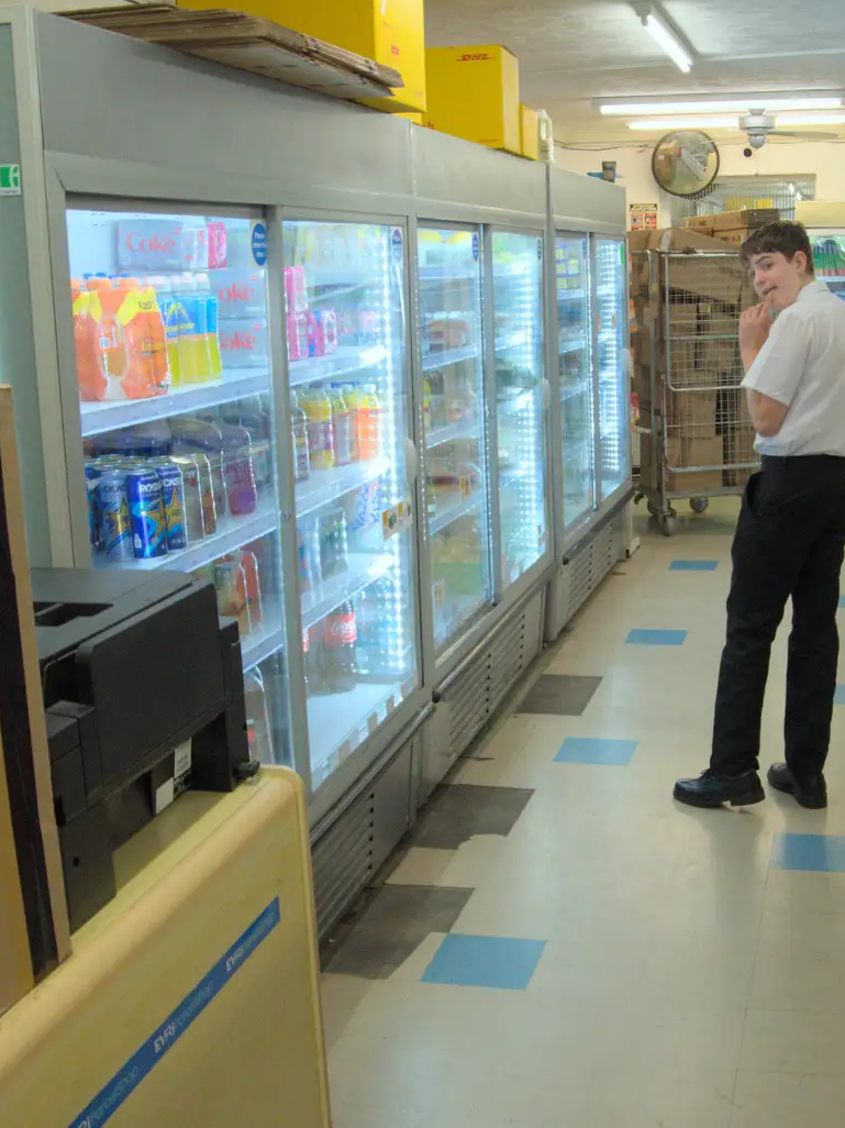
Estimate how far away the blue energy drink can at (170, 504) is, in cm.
291.6
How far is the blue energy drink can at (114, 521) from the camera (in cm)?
272.5
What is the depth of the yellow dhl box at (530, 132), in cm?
601.6
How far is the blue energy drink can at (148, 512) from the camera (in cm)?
280.3
